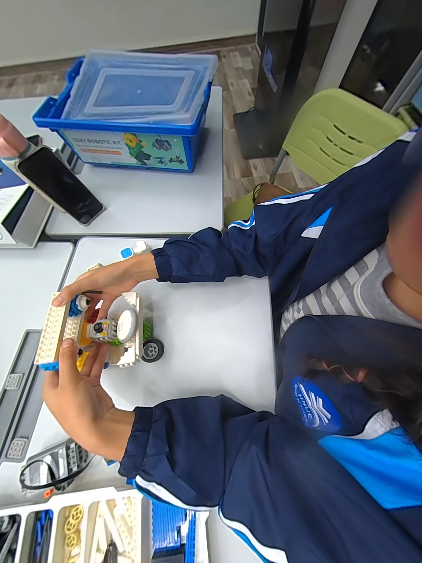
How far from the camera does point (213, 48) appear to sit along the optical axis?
1401mm

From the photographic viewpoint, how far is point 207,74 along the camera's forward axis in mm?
445

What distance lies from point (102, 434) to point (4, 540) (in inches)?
11.20

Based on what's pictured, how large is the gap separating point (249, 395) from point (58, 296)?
0.36 metres

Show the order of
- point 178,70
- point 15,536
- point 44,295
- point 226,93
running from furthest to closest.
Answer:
1. point 226,93
2. point 178,70
3. point 44,295
4. point 15,536

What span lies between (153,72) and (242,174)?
936 millimetres

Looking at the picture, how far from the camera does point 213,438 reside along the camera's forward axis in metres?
0.24

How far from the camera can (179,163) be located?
497 mm

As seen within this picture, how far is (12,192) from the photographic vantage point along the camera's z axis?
0.43 metres

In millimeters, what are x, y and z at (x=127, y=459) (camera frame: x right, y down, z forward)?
(-99, 210, 211)

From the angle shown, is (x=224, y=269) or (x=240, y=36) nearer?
(x=224, y=269)

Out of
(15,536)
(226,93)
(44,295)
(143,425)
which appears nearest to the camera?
(143,425)

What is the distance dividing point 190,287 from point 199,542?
1.376ft

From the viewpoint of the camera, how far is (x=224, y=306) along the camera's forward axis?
404 millimetres

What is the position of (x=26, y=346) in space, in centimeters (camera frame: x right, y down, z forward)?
(-39.6, 14.0, 38.2)

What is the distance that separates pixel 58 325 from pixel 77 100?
1.996 feet

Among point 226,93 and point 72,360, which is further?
point 226,93

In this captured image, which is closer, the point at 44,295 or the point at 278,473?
the point at 278,473

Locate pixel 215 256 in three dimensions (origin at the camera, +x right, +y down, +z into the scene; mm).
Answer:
(9, -47, 334)

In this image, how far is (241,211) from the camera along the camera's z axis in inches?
32.18

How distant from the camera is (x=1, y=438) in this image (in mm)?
329

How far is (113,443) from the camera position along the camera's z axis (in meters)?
0.21

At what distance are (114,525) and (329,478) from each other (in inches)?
12.99
